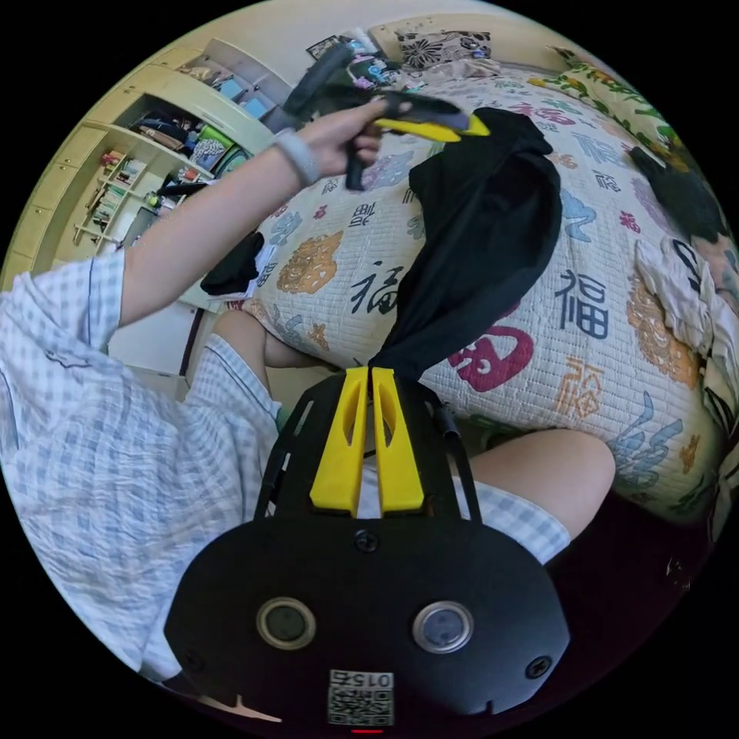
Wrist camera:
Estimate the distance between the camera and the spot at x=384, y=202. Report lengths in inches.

14.0 inches

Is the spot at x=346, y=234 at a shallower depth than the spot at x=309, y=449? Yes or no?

no

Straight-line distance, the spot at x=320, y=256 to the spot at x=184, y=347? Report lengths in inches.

112.4 inches

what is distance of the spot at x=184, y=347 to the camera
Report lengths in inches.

84.1 inches

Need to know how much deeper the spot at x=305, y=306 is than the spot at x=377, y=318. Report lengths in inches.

3.4 inches

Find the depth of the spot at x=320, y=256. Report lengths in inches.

16.5 inches

